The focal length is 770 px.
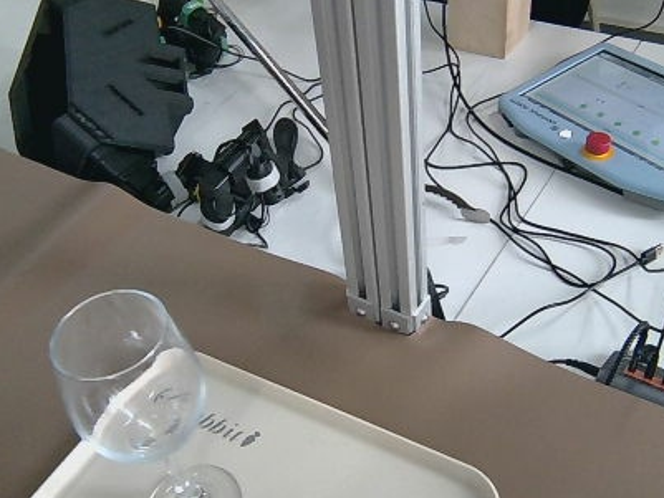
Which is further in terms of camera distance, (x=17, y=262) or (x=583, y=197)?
(x=583, y=197)

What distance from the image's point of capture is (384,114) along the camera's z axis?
0.501m

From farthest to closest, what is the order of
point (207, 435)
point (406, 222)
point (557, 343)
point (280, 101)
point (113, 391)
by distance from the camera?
point (280, 101), point (557, 343), point (207, 435), point (406, 222), point (113, 391)

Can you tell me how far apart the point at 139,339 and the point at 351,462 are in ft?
0.676

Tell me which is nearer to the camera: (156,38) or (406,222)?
(406,222)

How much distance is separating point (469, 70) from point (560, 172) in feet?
0.882

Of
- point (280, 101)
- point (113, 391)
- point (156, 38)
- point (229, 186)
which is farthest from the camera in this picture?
point (280, 101)

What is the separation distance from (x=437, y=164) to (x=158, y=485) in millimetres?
559

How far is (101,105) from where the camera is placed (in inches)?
35.43

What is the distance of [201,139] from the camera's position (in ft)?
3.495

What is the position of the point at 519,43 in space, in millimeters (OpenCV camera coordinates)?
(283, -311, 1155)

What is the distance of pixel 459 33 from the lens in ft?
3.757

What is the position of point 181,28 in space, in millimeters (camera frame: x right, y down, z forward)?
(-221, -323, 1137)

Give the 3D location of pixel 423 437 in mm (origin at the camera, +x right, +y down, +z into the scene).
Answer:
(68, 140, 565)

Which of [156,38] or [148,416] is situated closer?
[148,416]

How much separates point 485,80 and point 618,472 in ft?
2.279

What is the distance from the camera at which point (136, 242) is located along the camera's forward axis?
30.12 inches

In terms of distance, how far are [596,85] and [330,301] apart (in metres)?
0.548

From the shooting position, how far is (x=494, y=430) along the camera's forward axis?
563mm

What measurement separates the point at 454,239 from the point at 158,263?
0.331 meters

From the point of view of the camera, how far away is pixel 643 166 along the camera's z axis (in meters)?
0.870

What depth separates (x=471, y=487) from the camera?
0.529 m

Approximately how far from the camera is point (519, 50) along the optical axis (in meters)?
1.144
